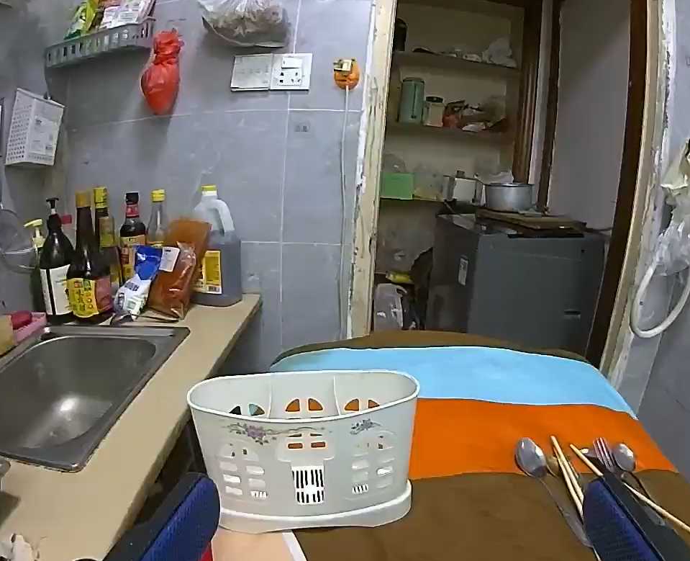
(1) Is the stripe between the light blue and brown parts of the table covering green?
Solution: No, the stripe between the light blue and brown parts is orange.
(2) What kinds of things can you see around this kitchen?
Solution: A sink, sauce bottles, a plastic holder, cutlery, chopsticks, a striped cloth, shelves and a pot
(3) How far do you reckon the white plastic utensil caddy at pixel (301, 451) is from the steel sink at pixel (57, 390) (centimeters)? Return JSON.
Solution: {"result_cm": 70.0}
(4) Point (243, 196) to point (591, 342), how far (centimeters)? Return JSON.
Solution: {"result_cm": 104.1}
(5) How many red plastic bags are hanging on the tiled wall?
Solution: One
(6) Calculate the distance from point (560, 232) to point (321, 559). [centimeters] Return JSON.
Solution: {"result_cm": 138.5}
